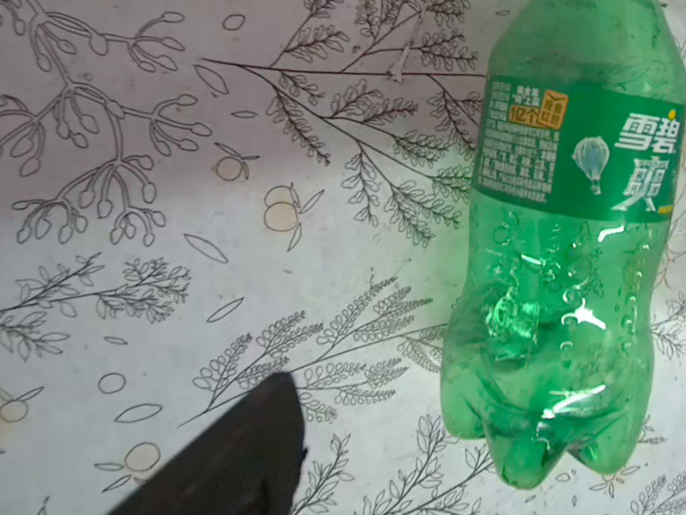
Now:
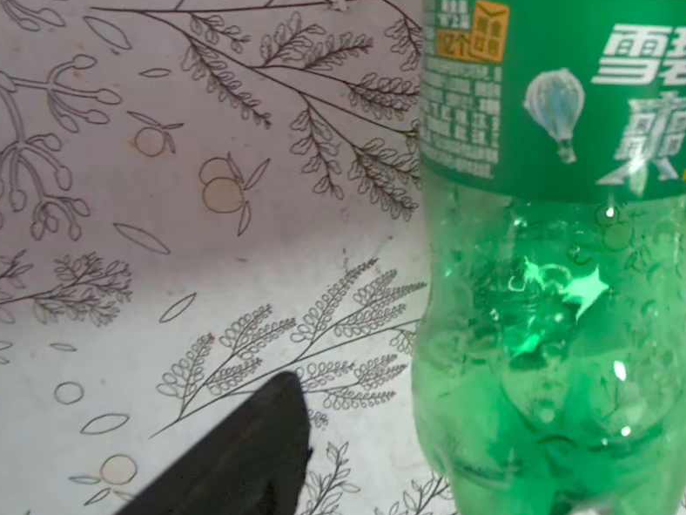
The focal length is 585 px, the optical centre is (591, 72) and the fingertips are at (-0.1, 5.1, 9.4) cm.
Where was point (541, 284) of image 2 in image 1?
[568, 277]
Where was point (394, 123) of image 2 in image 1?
[425, 169]
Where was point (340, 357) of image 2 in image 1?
[355, 359]
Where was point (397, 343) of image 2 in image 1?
[403, 349]
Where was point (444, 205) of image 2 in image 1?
[500, 222]
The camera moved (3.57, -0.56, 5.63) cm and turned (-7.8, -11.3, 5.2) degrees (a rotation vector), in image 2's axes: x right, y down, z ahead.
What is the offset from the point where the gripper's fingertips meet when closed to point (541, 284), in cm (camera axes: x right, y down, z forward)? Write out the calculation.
In image 1: (568, 277)
Lens distortion: small
Corrected for the turn = (568, 277) rotated by (7.8, 11.3, -5.2) degrees = (698, 189)
Parallax in x = 698 - 541 = 157 px
Pixels from centre = 698 - 591 = 107 px
Depth = (focal length · move right - pixels from centre · move ahead) / parallax = (585 · 3.57 - 107 · 5.63) / 157 = (2088.45 - 602.41) / 157 = 1486.04 / 157 = 9.5 cm
Right of the camera ≈ -0.8 cm
Down from the camera ≈ 3.2 cm
From the fingertips = (right, down, depth) - fingertips = (-0.8, 3.2, 9.5) - (-0.1, 5.1, 9.4) = (-0.7, -1.9, 0.1) cm
Would closing now pinch that exact spot? maybe
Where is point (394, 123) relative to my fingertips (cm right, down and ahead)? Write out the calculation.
In image 1: (425, 169)
Lens distortion: small
Corrected for the turn = (425, 169) rotated by (7.8, 11.3, -5.2) degrees = (551, 95)
Parallax in x = 551 - 394 = 157 px
Pixels from centre = 551 - 591 = -40 px
Depth = (focal length · move right - pixels from centre · move ahead) / parallax = (585 · 3.57 - (-40) · 5.63) / 157 = (2088.45 - (-225.2)) / 157 = 2313.65 / 157 = 14.7 cm
Right of the camera = (x - centre x) · depth / focal length = (394 - 591) · 14.7 / 585 = -5.0 cm
Down from the camera = (y - centre y) · depth / focal length = (123 - 72) · 14.7 / 585 = 1.3 cm
From the fingertips = (right, down, depth) - fingertips = (-5.0, 1.3, 14.7) - (-0.1, 5.1, 9.4) = (-4.9, -3.8, 5.3) cm
Would closing now pinch that exact spot? no
